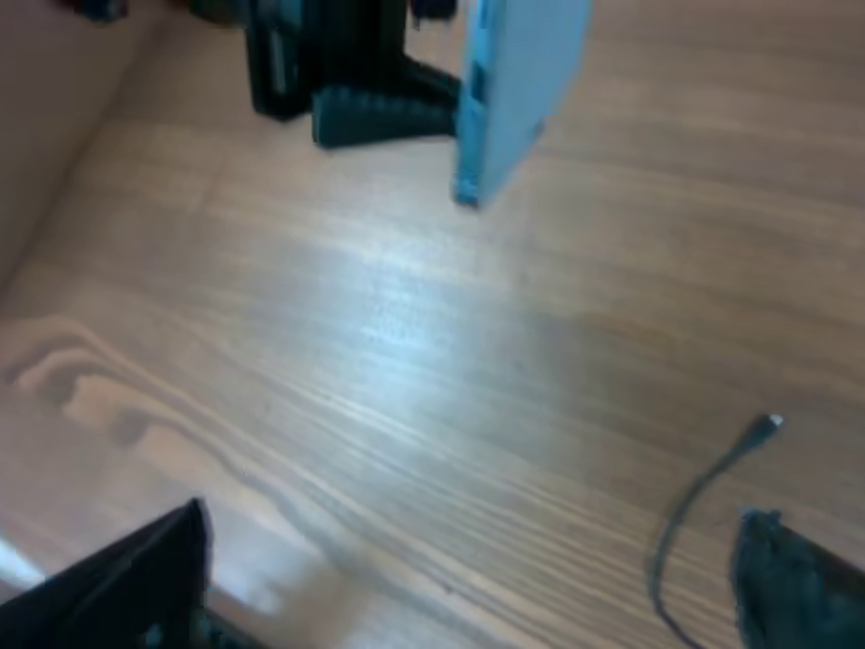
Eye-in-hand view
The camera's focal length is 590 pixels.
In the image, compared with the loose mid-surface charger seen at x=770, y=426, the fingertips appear lower.
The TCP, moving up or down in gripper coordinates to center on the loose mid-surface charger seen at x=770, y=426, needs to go 17.7 centimetres down.
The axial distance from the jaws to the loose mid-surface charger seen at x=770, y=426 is 29.0 centimetres.
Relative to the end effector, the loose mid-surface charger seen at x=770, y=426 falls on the right.
